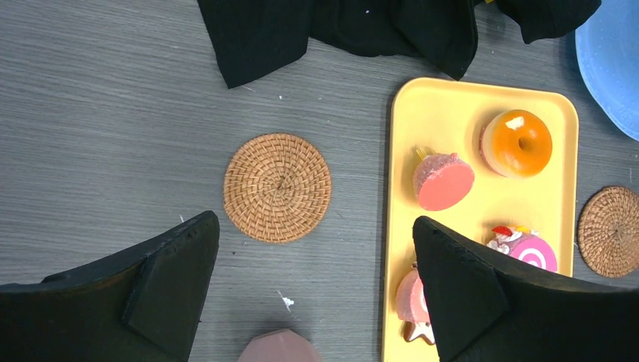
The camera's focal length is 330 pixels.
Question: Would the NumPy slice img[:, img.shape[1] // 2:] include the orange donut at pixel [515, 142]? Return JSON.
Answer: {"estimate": "yes"}

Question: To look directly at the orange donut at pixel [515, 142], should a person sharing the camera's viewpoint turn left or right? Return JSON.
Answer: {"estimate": "right"}

